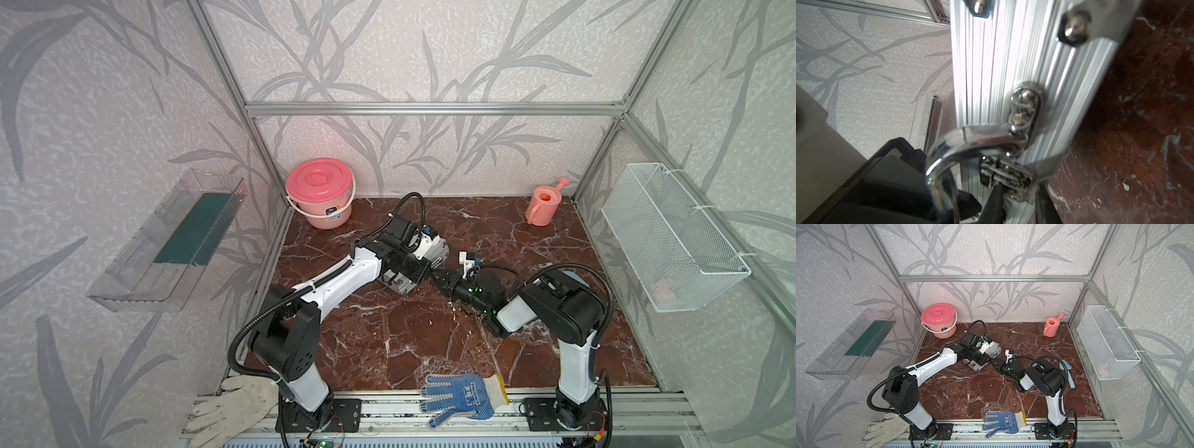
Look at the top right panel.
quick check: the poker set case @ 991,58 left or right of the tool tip left
